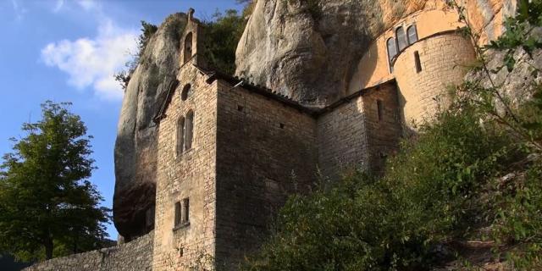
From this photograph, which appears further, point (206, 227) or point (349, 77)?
point (349, 77)

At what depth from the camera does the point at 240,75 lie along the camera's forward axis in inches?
893

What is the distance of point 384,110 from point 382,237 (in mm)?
8786

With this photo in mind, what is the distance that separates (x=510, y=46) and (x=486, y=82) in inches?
461

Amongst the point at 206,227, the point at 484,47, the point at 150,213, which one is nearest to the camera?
the point at 484,47

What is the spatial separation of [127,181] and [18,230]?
16.4ft

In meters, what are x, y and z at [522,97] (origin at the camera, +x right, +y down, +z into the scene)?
(5.99, -0.90, 12.30)

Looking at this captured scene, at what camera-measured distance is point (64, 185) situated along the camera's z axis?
24297 mm

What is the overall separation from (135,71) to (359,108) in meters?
15.2

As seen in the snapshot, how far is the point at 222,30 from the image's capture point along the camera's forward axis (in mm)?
27109

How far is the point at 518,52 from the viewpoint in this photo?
13.5 meters

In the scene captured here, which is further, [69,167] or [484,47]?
[69,167]

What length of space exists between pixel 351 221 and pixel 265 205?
5.84m

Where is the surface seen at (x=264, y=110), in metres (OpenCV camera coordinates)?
(-0.20, -0.80, 16.45)

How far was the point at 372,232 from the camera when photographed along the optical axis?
360 inches

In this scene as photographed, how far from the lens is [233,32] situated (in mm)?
26969

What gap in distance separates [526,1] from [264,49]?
1852 centimetres

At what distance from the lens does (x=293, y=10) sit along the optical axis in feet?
70.5

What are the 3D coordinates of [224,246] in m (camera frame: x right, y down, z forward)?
(-1.21, 2.91, 13.56)

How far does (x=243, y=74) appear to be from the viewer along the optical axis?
2258 cm

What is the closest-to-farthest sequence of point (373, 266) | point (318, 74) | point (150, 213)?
point (373, 266), point (318, 74), point (150, 213)

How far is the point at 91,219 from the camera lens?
79.3ft

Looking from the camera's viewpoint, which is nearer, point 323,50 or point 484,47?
point 484,47
